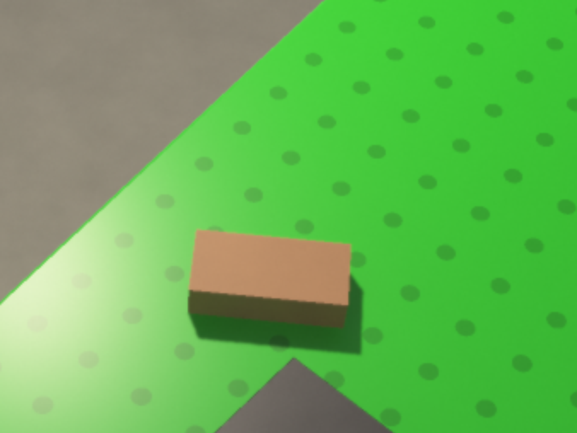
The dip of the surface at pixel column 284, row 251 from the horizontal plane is 0 deg.
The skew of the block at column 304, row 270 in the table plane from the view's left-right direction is 4 deg.
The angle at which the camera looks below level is 52 deg.
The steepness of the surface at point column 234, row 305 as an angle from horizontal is 90 deg.
